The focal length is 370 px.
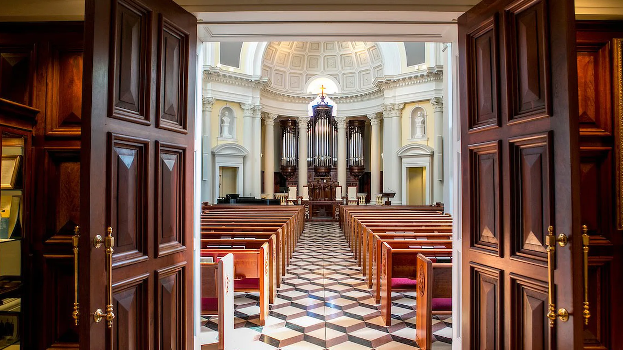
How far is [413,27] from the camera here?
2.90m

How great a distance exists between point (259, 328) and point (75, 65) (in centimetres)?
280

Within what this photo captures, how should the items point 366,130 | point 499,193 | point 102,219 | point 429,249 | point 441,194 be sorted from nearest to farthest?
point 102,219 → point 499,193 → point 429,249 → point 441,194 → point 366,130

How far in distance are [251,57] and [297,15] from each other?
14.4 m

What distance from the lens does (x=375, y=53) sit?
58.3 feet

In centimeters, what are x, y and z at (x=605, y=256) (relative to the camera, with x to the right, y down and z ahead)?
(203, 56, 252)

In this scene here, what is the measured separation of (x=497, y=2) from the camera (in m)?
2.16

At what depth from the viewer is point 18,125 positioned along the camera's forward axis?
246 centimetres

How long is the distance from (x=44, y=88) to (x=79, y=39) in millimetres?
428

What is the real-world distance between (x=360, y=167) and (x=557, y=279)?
1682 centimetres

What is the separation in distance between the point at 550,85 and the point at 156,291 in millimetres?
2387

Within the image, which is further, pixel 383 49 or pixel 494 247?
pixel 383 49

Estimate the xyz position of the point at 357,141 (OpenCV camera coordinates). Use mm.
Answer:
(2333, -1664, 18582)

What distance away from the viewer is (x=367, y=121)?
64.9ft

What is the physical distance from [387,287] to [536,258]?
206 centimetres

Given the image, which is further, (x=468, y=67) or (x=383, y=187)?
(x=383, y=187)

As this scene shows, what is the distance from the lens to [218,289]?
2.80 meters

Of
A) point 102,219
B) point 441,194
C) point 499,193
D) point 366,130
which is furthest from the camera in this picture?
point 366,130

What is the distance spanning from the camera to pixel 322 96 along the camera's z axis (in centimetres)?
1710

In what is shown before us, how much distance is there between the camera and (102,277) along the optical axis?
174 centimetres

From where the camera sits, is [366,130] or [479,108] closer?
[479,108]

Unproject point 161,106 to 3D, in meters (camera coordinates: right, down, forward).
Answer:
(-0.89, -0.41, 2.22)

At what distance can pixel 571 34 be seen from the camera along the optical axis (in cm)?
172
